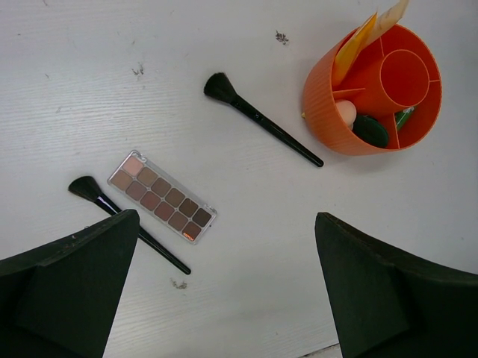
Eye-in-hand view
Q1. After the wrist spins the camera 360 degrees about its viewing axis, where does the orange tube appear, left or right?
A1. Right.

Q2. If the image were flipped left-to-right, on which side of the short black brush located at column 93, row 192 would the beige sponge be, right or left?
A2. Left.

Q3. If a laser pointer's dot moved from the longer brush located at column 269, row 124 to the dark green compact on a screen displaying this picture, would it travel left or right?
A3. Right.

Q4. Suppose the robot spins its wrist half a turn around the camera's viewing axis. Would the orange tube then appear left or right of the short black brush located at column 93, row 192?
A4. Left.

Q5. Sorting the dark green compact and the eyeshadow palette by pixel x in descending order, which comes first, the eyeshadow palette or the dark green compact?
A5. The dark green compact.

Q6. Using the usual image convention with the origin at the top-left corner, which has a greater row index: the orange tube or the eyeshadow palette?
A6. The eyeshadow palette.

